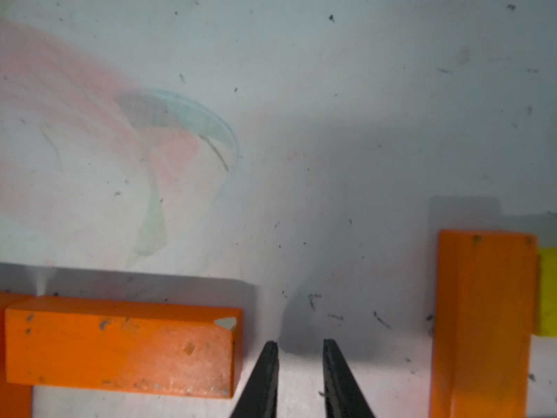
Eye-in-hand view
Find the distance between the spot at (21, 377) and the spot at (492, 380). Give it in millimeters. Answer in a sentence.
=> The spot at (21, 377) and the spot at (492, 380) are 185 mm apart.
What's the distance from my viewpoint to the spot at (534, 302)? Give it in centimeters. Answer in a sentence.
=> Along the camera's viewing axis, the spot at (534, 302) is 8.2 cm out.
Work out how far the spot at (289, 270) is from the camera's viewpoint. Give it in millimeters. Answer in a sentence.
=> The distance from the camera to the spot at (289, 270) is 102 mm.
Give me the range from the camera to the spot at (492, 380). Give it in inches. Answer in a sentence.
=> The distance between the lens and the spot at (492, 380) is 3.2 in.
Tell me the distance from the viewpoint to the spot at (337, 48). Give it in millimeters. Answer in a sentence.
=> Measured from the camera, the spot at (337, 48) is 99 mm away.
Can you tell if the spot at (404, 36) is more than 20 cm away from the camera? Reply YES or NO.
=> NO
